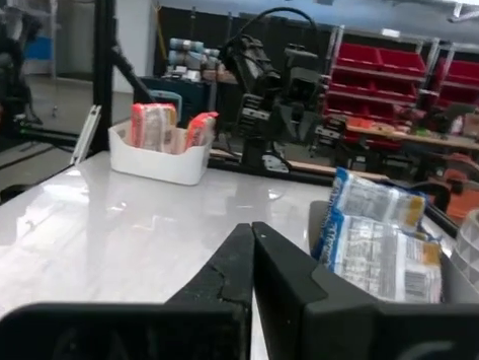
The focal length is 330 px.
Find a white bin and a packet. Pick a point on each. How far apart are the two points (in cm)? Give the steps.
White bin: at (178, 168), depth ≈ 62.1 cm
Packet: at (385, 262), depth ≈ 30.8 cm
Difference in the image plane ≈ 25.2 cm
Depth difference = 62.1 - 30.8 = 31.3 cm
Total distance = √(difference in the image plane² + depth difference²) = √(25.2² + 31.3²) = 40.2 cm
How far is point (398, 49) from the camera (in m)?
3.93
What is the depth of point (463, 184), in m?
2.58
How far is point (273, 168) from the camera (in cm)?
75.7
